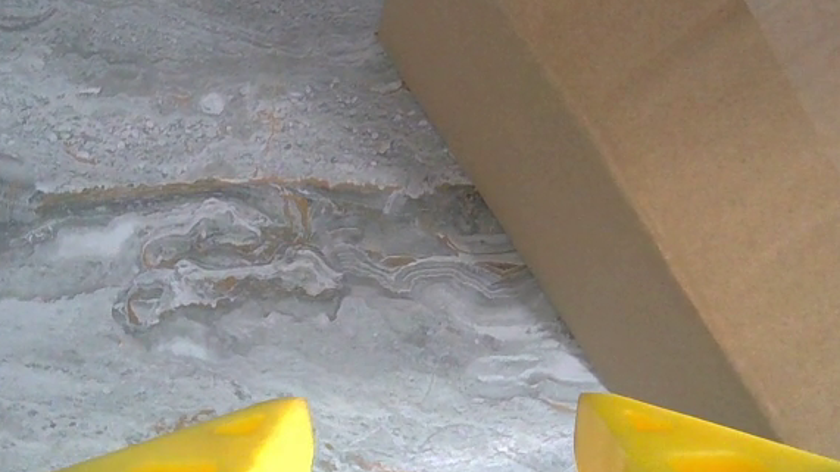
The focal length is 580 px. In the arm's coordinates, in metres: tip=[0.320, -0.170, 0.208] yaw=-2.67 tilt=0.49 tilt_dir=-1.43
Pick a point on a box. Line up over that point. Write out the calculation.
Box: at (628, 38)
Where the gripper would land: (374, 288)
Error right in the image ≈ 0.046 m
Error up in the image ≈ 0.073 m
Image right, in the arm's axes = (cos(yaw), sin(yaw)) = (cos(-2.67), sin(-2.67)) = (-0.891, -0.454)
Image up, in the arm's axes = (-sin(yaw), cos(yaw)) = (0.454, -0.891)
Move = error right × image right + error up × image up = 0.046 × (-0.891, -0.454) + 0.073 × (0.454, -0.891) = (-0.008, -0.086) m
New position = tip + move = (0.320, -0.170) + (-0.008, -0.086) = (0.312, -0.256) m
Length of the move = √((-0.008)² + (-0.086)²) = 0.086 m
Lined up before the move (within 0.02 m)? 0.086 ≥ 0.02, so no
